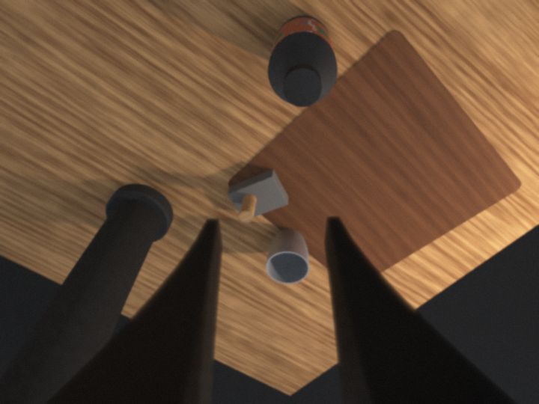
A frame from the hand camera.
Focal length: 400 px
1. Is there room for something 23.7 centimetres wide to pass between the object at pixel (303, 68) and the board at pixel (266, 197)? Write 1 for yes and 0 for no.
0
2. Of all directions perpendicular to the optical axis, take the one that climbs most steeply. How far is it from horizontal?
34 degrees
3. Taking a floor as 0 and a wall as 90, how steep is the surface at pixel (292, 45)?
60 degrees
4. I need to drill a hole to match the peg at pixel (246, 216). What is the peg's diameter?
1.7 centimetres
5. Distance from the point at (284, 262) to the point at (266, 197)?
11.2 centimetres
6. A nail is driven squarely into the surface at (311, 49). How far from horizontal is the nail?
30 degrees
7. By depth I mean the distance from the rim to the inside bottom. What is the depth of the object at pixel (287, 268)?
5.6 centimetres
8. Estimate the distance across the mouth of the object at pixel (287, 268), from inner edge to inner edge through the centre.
5.4 centimetres
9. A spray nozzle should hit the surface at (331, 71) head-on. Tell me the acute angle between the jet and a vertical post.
60 degrees
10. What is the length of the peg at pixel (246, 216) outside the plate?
3.9 centimetres
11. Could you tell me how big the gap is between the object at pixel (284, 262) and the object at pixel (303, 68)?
21.0 centimetres
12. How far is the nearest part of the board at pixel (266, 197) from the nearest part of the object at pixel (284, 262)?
4.2 centimetres
